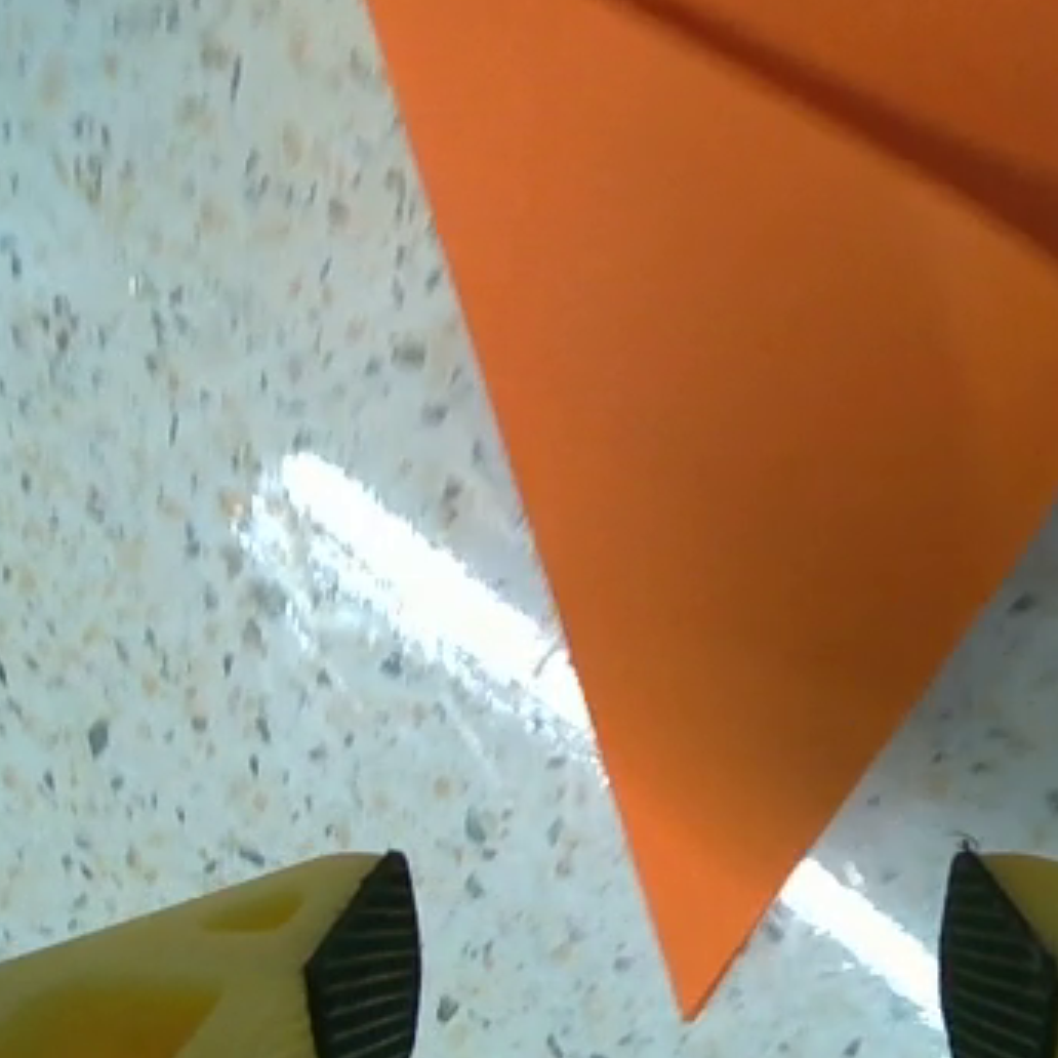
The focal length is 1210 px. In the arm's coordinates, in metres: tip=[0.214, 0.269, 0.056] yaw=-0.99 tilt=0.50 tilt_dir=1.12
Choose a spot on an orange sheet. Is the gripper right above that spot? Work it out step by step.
Orange sheet: at (838, 69)
Where the gripper would land: (787, 759)
Gap right in the picture ≈ 0.005 m
Gap up in the picture ≈ 0.077 m
Picture right, in the arm's axes = (cos(yaw), sin(yaw)) = (cos(-0.99), sin(-0.99)) = (0.549, -0.836)
Picture up, in the arm's axes = (-sin(yaw), cos(yaw)) = (0.836, 0.549)
Move = gap right · picture right + gap up · picture up = 0.005 · (0.549, -0.836) + 0.077 · (0.836, 0.549) = (0.067, 0.038) m
Goal = tip + move = (0.214, 0.269) + (0.067, 0.038) = (0.281, 0.307) m
Length of the move = √(0.067² + 0.038²) = 0.077 m
Lined up (within 0.02 m)? 0.077 ≥ 0.02, so no
